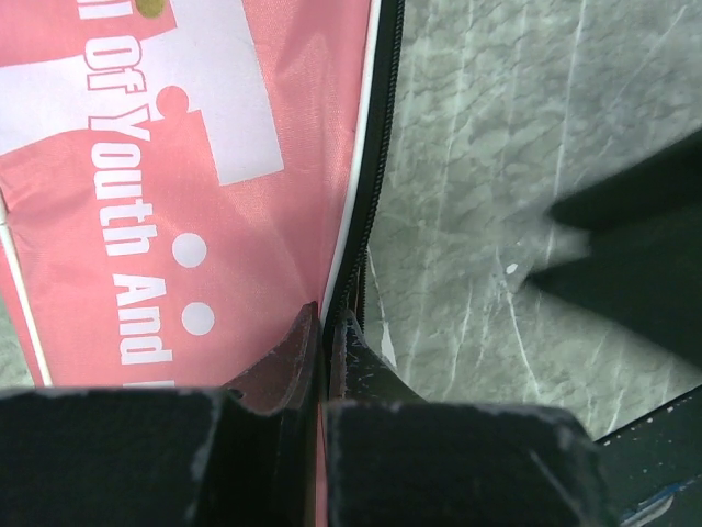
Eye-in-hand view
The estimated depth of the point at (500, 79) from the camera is 9.3 in.
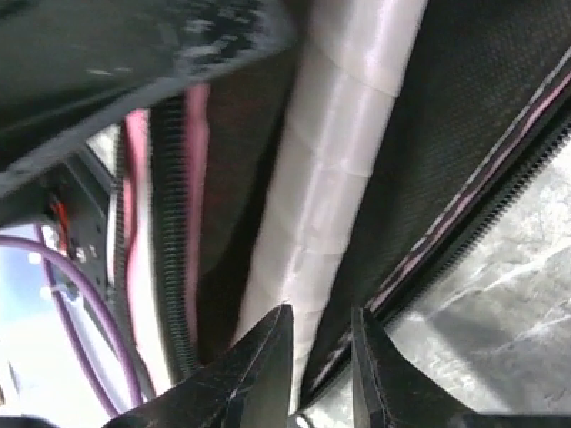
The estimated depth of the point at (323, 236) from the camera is 5.7 in.
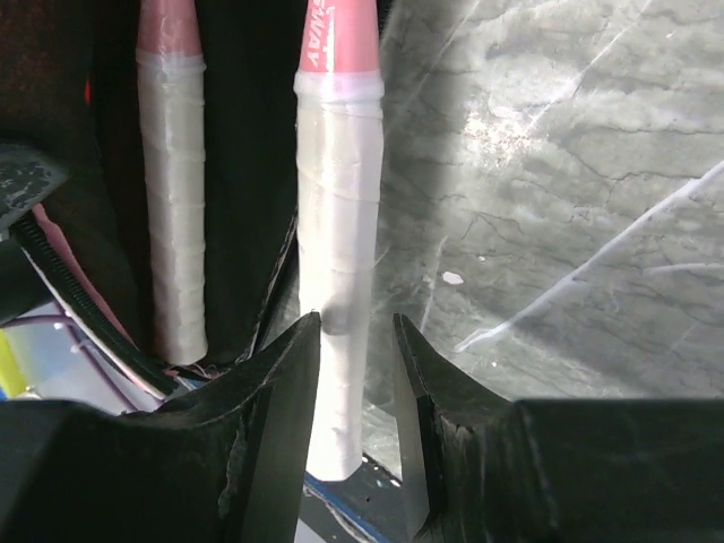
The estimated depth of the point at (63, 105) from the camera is 4.7 in.
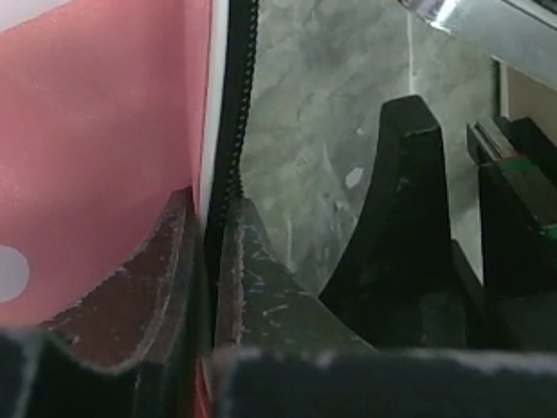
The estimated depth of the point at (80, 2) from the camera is 6.6 in.
